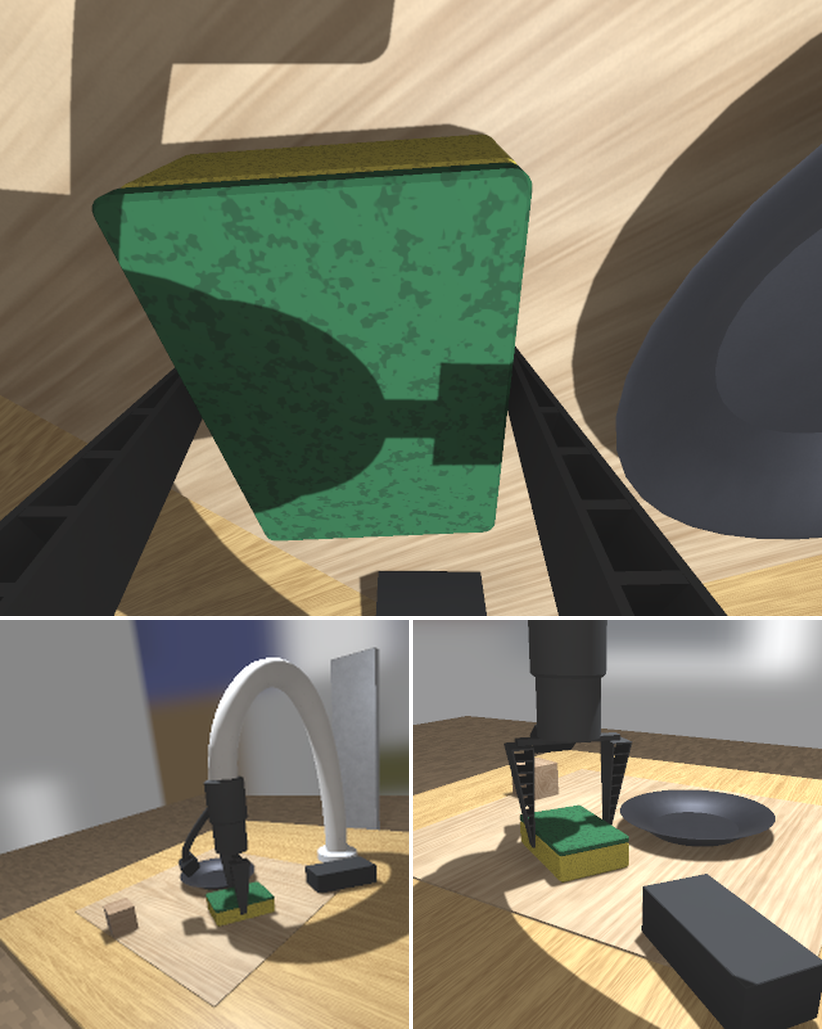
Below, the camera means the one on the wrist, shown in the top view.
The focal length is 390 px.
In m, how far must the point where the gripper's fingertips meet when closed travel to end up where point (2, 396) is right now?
0.13

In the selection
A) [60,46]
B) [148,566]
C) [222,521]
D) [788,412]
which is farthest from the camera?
[148,566]

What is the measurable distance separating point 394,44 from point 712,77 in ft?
0.22

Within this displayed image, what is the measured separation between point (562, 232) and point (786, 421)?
11.6 cm

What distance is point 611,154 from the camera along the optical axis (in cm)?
9.0

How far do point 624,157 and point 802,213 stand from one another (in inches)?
1.57

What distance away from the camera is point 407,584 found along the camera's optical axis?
20.2cm

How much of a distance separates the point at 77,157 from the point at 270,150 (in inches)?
1.82

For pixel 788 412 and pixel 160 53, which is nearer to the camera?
pixel 160 53

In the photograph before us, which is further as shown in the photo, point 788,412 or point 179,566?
point 179,566

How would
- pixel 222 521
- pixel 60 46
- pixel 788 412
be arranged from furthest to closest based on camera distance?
pixel 222 521 > pixel 788 412 > pixel 60 46

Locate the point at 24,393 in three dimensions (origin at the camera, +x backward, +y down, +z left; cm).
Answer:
(-13.1, 2.9, 13.1)

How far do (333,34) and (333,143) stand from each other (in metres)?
0.02

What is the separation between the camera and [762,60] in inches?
3.16

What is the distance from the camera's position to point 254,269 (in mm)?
69

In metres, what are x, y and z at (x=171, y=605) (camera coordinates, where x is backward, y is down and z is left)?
(-0.235, 0.180, 0.145)

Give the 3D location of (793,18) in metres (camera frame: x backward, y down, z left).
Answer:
(-0.076, -0.057, -0.075)

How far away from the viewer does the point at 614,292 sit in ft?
0.36

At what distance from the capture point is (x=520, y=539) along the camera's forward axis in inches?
7.49

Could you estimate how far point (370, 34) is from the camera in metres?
0.08

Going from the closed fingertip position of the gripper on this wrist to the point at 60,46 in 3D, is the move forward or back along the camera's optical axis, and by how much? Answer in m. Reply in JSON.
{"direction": "back", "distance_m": 0.028}

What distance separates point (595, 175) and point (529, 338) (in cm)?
5.0

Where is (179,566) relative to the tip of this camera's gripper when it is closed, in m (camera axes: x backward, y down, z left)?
(-0.101, 0.124, 0.110)

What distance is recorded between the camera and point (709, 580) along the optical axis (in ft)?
0.71

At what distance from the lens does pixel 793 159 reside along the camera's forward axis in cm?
9.1

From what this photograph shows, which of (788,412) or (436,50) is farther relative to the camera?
(788,412)

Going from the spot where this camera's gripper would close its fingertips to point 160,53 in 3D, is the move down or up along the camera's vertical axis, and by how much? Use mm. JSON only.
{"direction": "up", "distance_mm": 66}
